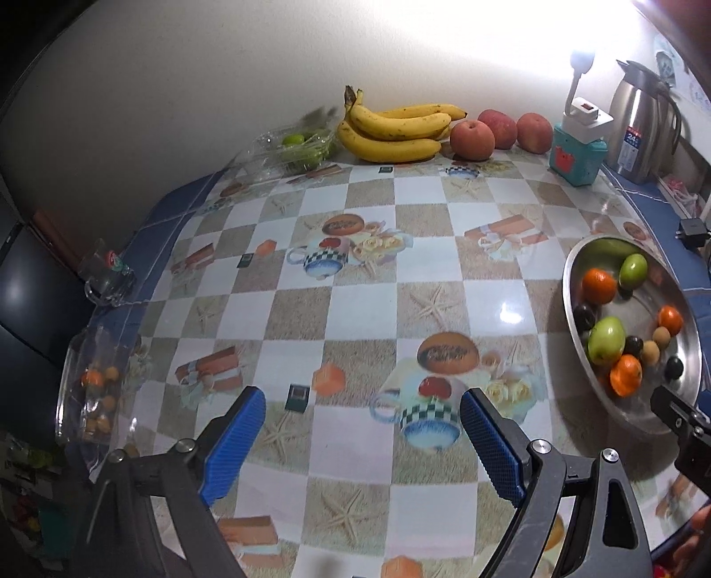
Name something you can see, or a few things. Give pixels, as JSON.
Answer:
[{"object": "clear container", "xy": [96, 391]}]

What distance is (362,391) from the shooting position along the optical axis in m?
0.223

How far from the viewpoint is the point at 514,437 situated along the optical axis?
0.241 ft

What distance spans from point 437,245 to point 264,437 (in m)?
0.262

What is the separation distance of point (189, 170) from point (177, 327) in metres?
0.503

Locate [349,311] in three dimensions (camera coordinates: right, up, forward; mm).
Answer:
(-10, 2, 266)

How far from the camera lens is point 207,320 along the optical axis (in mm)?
299

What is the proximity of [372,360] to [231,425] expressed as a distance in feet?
0.539

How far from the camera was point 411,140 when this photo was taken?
0.362 m

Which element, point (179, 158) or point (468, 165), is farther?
point (179, 158)

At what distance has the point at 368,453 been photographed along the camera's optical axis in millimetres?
195

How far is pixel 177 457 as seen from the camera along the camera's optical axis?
6.0cm

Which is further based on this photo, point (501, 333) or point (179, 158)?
point (179, 158)

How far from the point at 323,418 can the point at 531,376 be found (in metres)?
0.183

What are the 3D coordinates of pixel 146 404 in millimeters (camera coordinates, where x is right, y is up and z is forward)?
(-271, -116, 254)

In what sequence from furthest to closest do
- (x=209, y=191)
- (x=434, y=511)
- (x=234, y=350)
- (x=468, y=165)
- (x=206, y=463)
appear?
(x=209, y=191) > (x=468, y=165) > (x=234, y=350) > (x=434, y=511) > (x=206, y=463)

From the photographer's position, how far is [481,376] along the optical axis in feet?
0.686

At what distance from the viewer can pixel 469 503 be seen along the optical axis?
15.8cm
